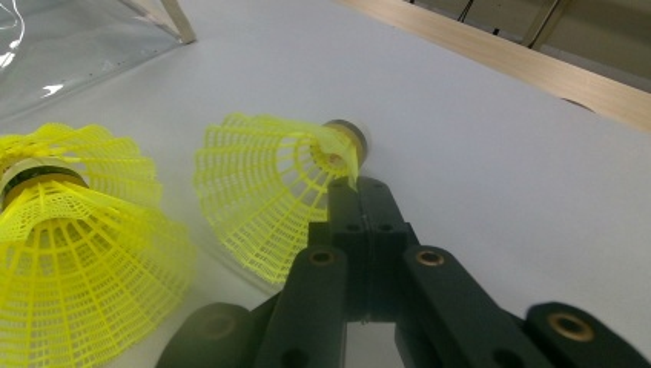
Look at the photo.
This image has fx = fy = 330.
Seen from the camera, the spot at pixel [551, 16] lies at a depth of 111 centimeters.
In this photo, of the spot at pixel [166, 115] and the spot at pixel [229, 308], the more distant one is the spot at pixel [166, 115].
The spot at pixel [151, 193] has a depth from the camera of 14 centimeters.
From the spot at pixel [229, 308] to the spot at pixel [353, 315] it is 3 centimeters.
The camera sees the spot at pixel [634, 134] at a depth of 21 centimeters.
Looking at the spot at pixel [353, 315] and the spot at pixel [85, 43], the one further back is the spot at pixel [85, 43].
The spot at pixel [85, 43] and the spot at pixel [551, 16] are 136 centimeters apart.
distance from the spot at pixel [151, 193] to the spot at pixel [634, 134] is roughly 29 centimeters
